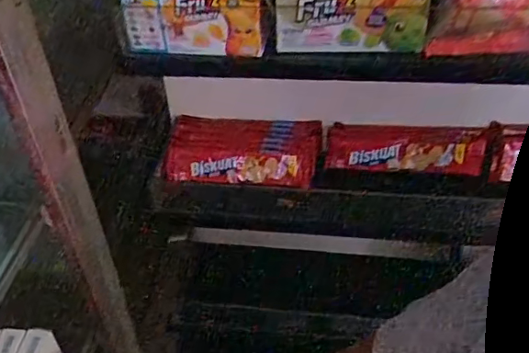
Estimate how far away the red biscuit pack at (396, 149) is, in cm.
72.6
